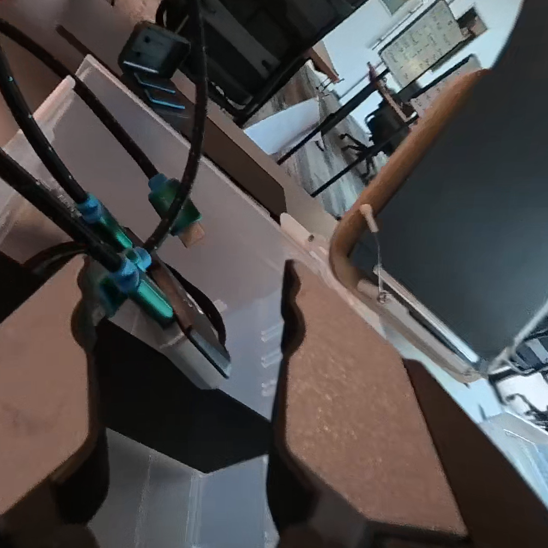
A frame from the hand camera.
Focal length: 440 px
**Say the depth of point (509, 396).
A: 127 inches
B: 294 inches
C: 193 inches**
C

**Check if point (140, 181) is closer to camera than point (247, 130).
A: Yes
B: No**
A

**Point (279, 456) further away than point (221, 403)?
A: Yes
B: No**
B

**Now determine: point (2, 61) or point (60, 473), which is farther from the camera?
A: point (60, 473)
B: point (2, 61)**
B

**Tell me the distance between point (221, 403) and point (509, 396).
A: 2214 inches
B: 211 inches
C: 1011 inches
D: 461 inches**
B

